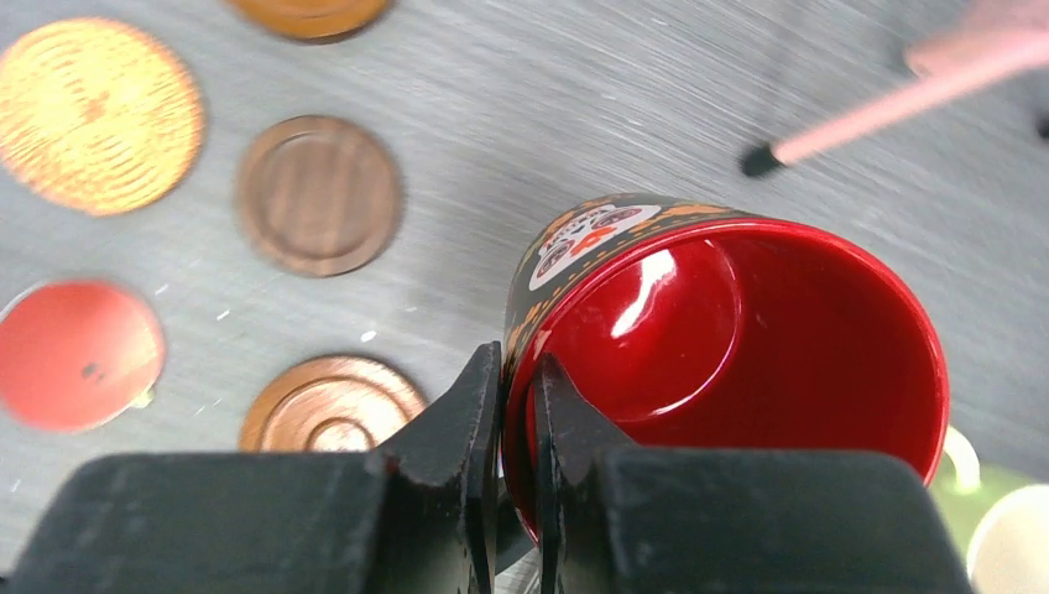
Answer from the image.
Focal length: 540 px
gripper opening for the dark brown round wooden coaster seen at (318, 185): 8.8 cm
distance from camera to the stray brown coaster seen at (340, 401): 30.4 cm
